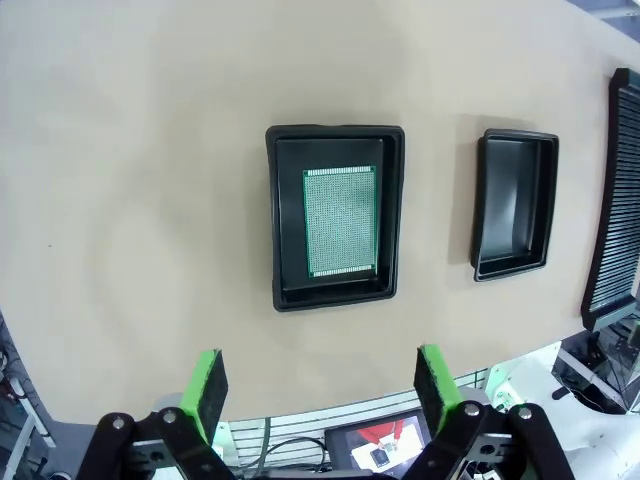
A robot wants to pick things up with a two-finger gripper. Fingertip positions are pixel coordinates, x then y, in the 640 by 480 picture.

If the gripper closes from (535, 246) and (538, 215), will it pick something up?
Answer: No

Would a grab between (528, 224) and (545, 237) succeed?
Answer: Yes

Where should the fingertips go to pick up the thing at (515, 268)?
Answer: [[458, 171], [492, 192]]

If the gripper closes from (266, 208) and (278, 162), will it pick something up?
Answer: No

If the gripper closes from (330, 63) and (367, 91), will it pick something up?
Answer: No

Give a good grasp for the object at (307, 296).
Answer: [[253, 251], [293, 245]]

